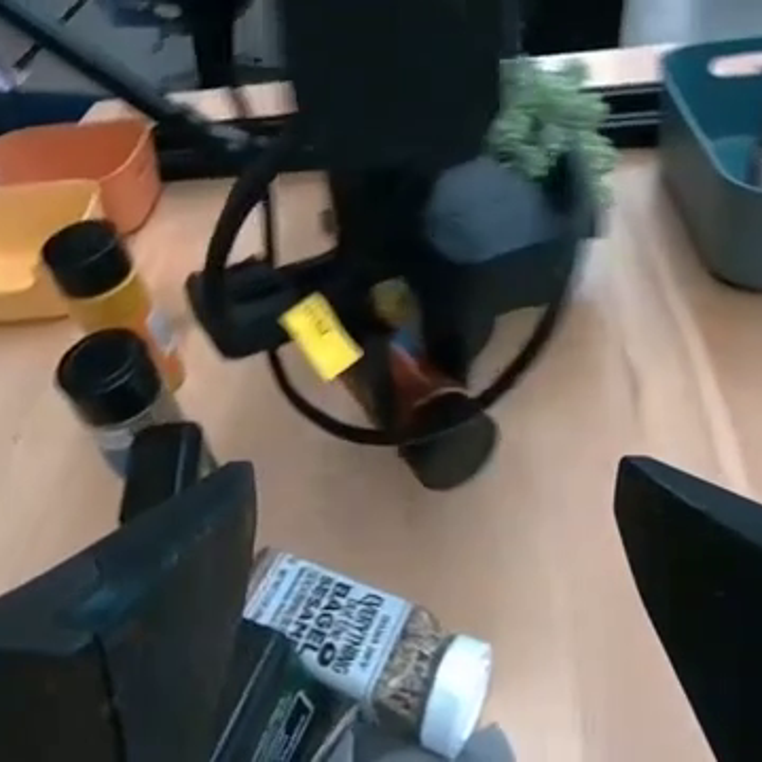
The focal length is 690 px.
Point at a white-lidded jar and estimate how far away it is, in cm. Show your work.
Position in the image: (379, 652)
Endpoints: (341, 692), (389, 596)
Span in pixels = sqrt((389 - 341)^2 + (692 - 596)^2) = 107 px
Physical span: about 4.1 cm
Depth = focal length * physical span / span in pixels = 690 * 4.1 / 107 = 26.4 cm
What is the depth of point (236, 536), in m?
0.097
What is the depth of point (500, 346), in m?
0.434
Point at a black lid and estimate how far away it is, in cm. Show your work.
Position in the image: (89, 263)
Endpoints: (53, 275), (122, 241)
Span in pixels = sqrt((122 - 53)^2 + (275 - 241)^2) = 77 px
Physical span: about 3.8 cm
Depth = focal length * physical span / span in pixels = 690 * 3.8 / 77 = 34.1 cm
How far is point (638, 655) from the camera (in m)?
0.292
